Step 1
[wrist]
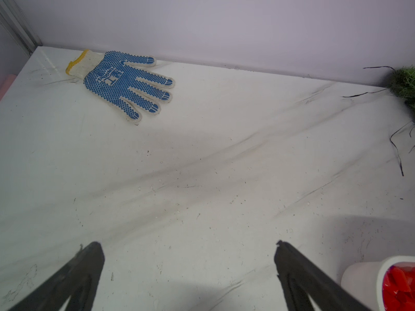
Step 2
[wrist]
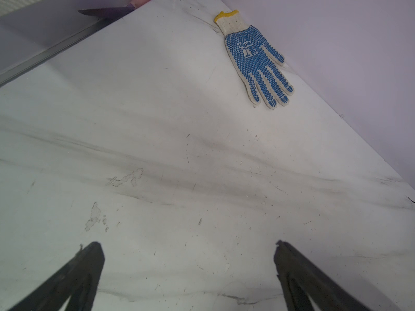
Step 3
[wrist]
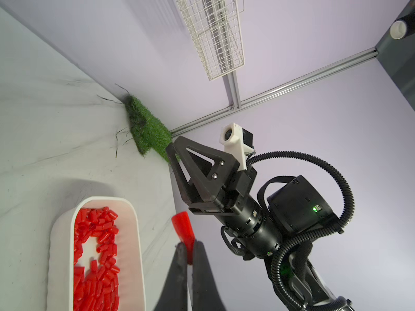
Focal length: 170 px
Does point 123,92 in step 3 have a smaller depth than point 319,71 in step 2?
No
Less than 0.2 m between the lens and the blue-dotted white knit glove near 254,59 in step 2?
No
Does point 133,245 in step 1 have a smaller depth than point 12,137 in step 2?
No
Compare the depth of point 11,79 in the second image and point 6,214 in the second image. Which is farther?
Point 11,79 in the second image
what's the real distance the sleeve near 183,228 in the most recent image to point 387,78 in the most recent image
1.02 m
